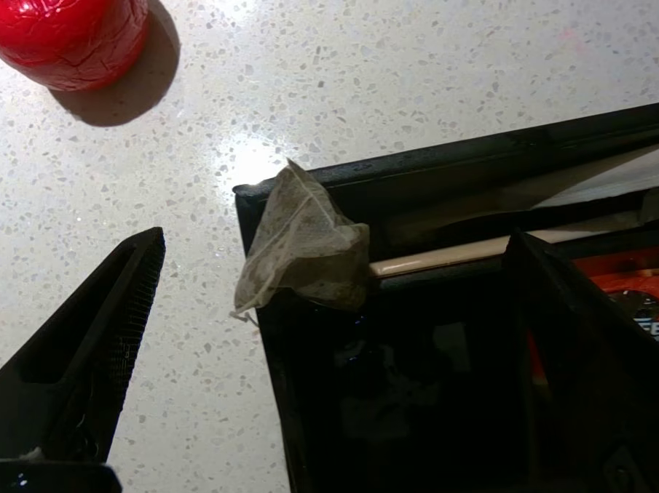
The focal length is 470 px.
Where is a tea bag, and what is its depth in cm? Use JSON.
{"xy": [308, 253], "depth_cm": 12.3}
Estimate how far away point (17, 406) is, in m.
0.070
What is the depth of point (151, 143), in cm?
23.9
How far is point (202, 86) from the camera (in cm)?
23.7
